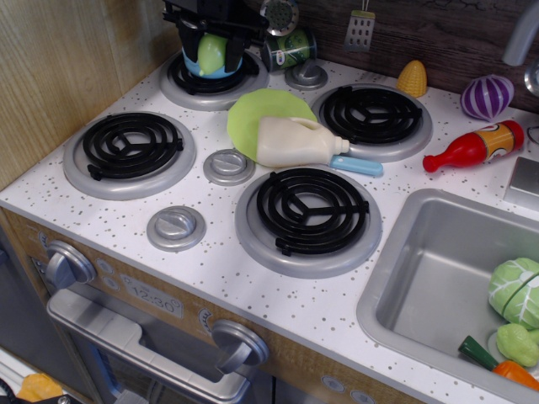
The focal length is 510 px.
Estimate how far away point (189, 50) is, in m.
0.51
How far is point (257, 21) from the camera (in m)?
0.47
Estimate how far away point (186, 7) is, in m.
0.47
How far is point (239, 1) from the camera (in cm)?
48.1
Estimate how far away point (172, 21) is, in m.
0.50
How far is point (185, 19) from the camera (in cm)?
48.3
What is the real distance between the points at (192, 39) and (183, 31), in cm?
1.4
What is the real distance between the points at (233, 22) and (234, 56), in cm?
3.9
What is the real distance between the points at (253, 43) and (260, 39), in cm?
0.8
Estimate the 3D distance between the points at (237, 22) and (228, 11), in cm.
1.2
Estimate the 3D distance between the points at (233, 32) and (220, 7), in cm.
3.6
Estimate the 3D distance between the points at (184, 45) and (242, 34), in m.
0.06
